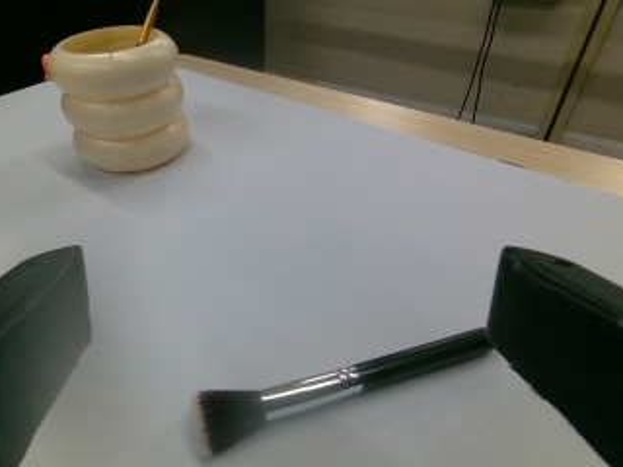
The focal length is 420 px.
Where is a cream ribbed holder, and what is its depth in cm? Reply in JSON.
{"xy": [115, 78], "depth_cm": 30.7}
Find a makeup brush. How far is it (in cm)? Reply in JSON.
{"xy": [232, 413], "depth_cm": 17.4}
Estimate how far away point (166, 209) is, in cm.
31.7
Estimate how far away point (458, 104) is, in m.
1.36
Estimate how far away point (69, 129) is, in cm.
44.1
